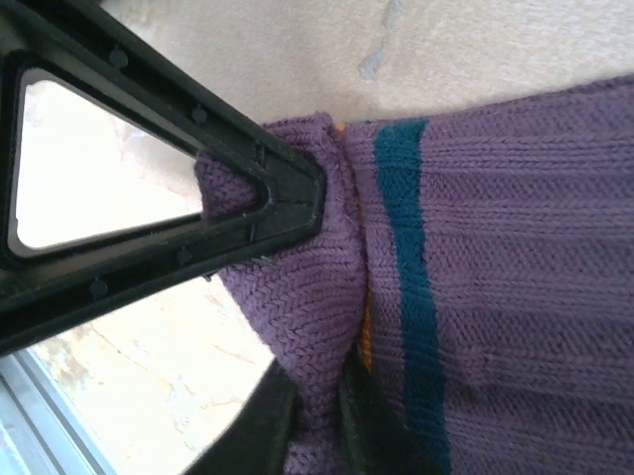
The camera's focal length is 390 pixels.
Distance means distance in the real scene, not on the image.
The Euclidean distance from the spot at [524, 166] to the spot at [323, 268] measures 1.7 in.
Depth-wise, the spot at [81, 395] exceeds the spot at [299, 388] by 4.7 in.
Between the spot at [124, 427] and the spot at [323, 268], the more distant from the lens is the spot at [124, 427].
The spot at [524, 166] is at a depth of 2.7 in.
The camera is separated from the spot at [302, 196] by 3.3 in.
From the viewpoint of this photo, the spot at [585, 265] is 2.6 in away.
